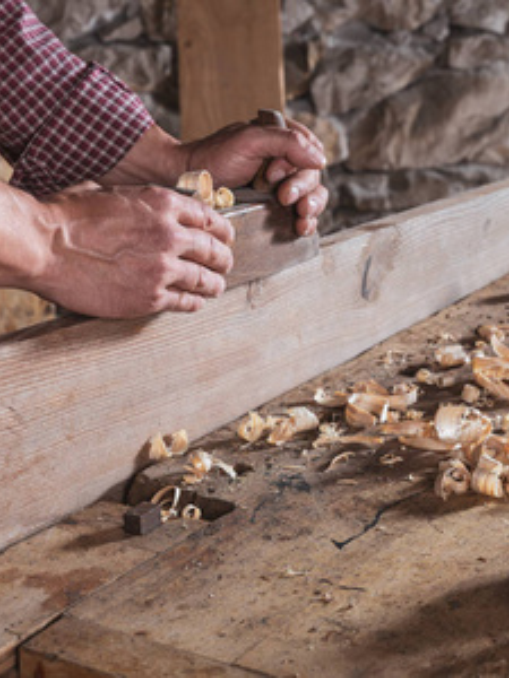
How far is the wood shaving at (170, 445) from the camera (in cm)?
127.1
